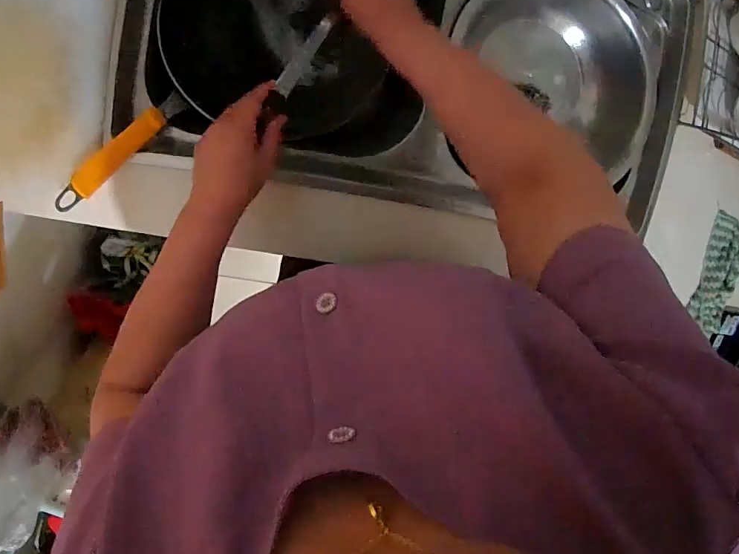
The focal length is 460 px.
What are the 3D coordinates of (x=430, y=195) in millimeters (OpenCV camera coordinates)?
(71, -94, 519)

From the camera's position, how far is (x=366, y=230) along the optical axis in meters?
0.499

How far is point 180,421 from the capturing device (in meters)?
0.242

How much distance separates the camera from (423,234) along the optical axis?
1.643ft

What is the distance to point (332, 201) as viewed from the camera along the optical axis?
50.8 centimetres

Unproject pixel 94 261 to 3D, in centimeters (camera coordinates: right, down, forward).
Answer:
(-69.4, -3.5, 100.2)

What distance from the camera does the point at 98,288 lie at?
3.478 ft

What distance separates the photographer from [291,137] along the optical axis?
0.649m

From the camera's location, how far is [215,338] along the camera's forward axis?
28.9cm

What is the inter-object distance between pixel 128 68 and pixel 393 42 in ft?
1.031

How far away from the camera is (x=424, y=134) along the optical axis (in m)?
0.543

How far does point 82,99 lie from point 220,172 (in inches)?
8.38

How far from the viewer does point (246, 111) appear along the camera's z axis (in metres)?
0.386

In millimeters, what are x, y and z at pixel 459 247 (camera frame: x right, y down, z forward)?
(99, -32, 496)
